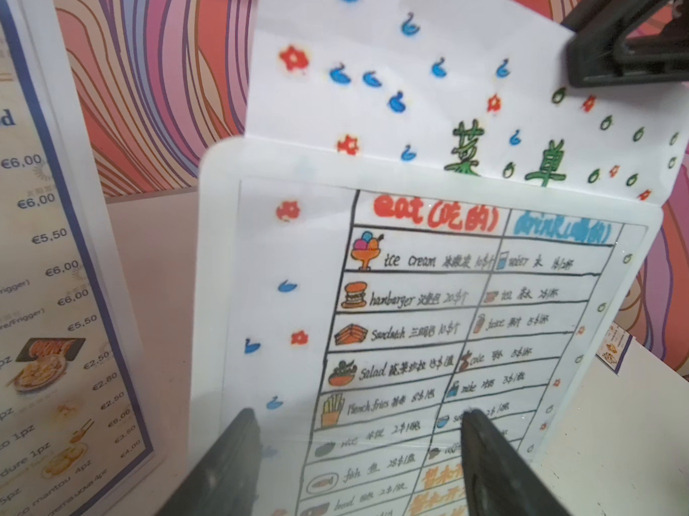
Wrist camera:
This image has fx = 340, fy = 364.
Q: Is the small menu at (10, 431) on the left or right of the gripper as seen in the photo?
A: left
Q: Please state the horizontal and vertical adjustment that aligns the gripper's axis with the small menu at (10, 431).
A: left by 6.9 in, down by 2.8 in
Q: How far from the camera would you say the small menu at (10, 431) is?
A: 6.8 in
